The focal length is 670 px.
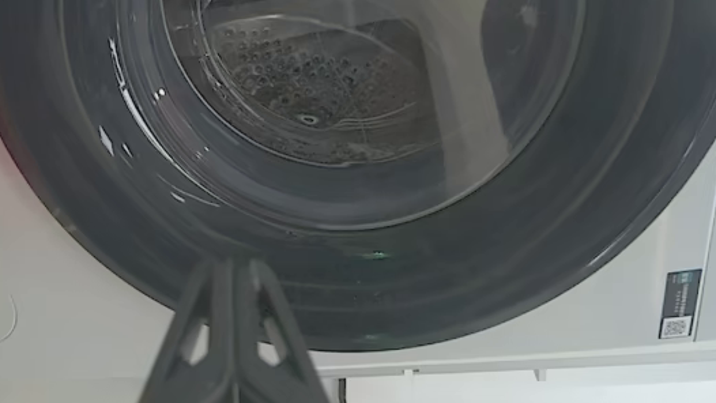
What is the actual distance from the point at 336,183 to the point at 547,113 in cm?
14.9

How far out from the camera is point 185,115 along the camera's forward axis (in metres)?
0.471

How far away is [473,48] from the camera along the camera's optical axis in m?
0.468

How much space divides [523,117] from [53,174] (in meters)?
0.319

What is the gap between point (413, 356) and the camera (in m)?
0.546

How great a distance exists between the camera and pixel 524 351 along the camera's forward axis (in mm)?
545

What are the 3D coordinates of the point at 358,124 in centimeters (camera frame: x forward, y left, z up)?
(49.3, 0.0, 5.6)

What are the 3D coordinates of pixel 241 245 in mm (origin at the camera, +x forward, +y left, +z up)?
(494, 86, -34)

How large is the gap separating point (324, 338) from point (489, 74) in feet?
0.725

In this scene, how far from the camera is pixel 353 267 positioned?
50.8cm

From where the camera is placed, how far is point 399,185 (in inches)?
19.67

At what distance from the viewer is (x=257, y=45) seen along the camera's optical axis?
1.537 feet

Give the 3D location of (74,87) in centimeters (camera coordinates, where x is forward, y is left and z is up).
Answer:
(40.1, 18.0, 7.3)

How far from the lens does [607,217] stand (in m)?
0.467

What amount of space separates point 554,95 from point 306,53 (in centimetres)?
16.6

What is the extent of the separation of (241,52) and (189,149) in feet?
0.260

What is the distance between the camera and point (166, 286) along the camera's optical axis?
46.6cm

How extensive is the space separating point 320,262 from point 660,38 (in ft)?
0.853
